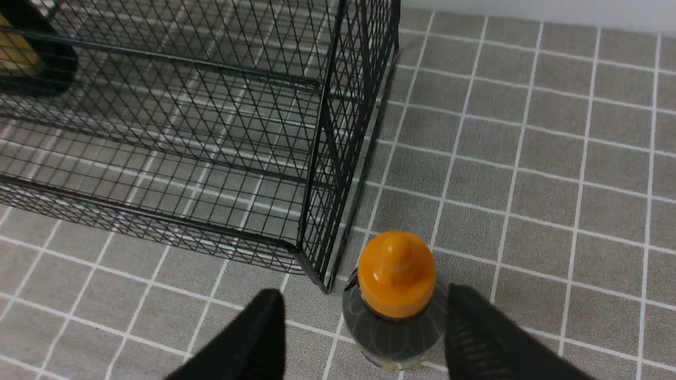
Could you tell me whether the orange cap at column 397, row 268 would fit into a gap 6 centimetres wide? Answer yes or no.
Yes.
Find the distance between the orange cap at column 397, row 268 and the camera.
17.8 centimetres or so.
